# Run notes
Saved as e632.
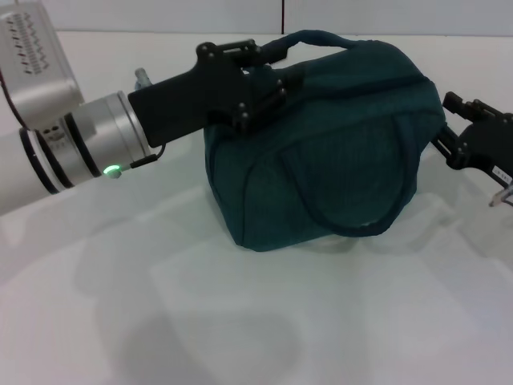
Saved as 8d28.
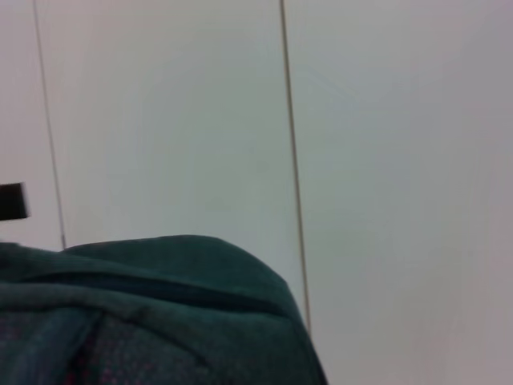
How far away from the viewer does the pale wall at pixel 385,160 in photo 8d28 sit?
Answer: Approx. 42.9 cm
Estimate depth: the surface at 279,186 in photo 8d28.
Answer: Approx. 48.1 cm
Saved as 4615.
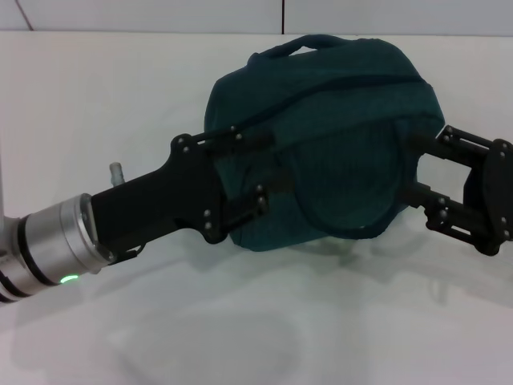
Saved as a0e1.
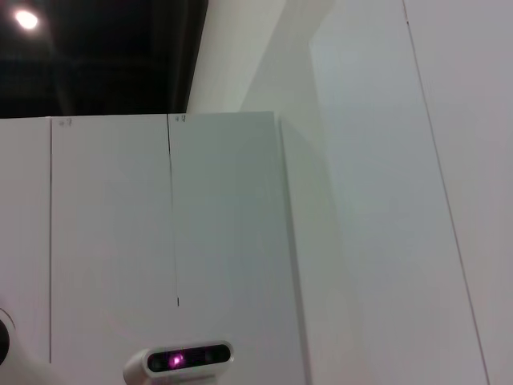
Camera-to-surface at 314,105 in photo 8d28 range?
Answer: Approx. 45.5 cm
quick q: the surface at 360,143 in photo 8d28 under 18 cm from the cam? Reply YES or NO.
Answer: NO
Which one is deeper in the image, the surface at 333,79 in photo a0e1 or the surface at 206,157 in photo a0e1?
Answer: The surface at 206,157 in photo a0e1
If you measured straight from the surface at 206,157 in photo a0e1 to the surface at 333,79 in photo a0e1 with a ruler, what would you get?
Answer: Approx. 50.9 cm
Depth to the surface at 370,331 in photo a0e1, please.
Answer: Approx. 102.2 cm
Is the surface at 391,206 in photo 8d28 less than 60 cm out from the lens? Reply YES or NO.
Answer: YES
